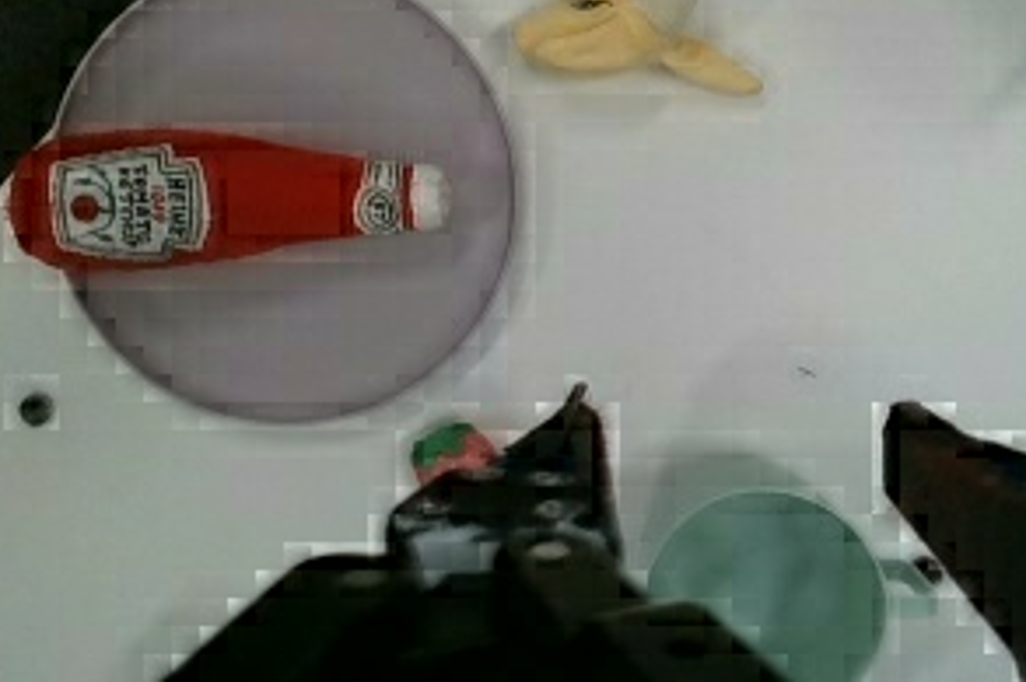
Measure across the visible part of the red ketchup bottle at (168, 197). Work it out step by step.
True span ~ 21.0 cm
Opposite edges: (8, 205), (445, 185)
Span in pixels = sqrt((445 - 8)**2 + (205 - 185)**2) = 437 px
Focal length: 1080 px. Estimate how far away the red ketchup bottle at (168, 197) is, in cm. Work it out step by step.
Distance from the camera = focal length * true span / span in pixels = 1080 * 21.0 / 437 = 51.9 cm
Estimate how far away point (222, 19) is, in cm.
58.6
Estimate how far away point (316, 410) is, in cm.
58.8
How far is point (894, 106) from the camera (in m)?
0.610
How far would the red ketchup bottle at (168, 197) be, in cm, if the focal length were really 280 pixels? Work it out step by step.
Distance from the camera = focal length * true span / span in pixels = 280 * 21.0 / 437 = 13.5 cm
